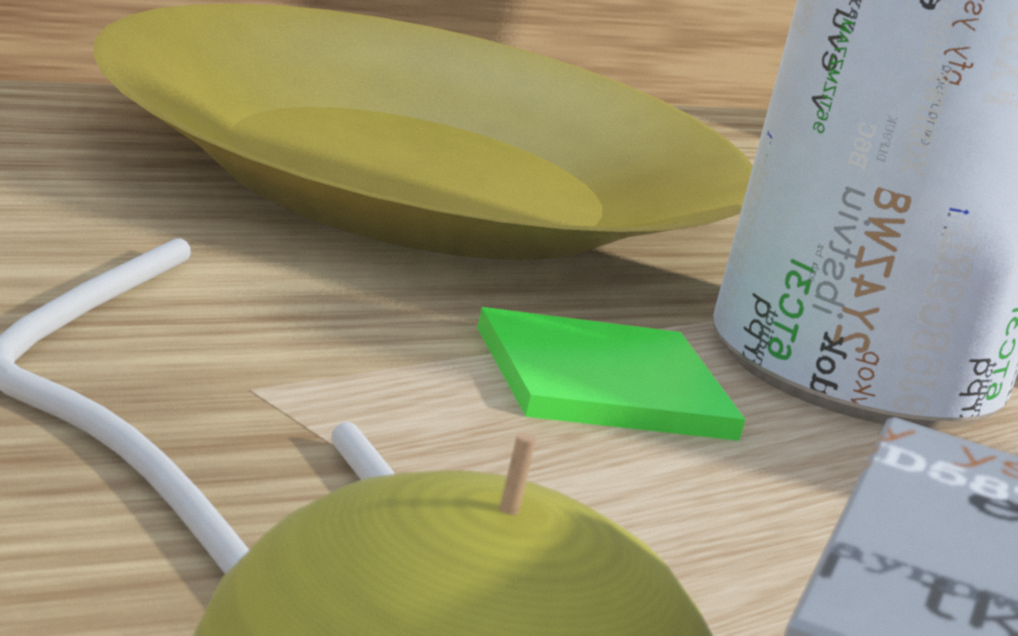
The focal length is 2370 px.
**What's the depth of the plate at pixel (422, 130) in this frame?
(A) 9.5 inches (B) 26.9 inches (C) 16.0 inches**
B

**Depth reading at the tile at pixel (608, 374)?
(A) 20.7 inches (B) 9.6 inches**
A

**Which is nearer to us in this shot, the spot at pixel (383, 568) or the spot at pixel (597, 344)?
(A) the spot at pixel (383, 568) (B) the spot at pixel (597, 344)**
A

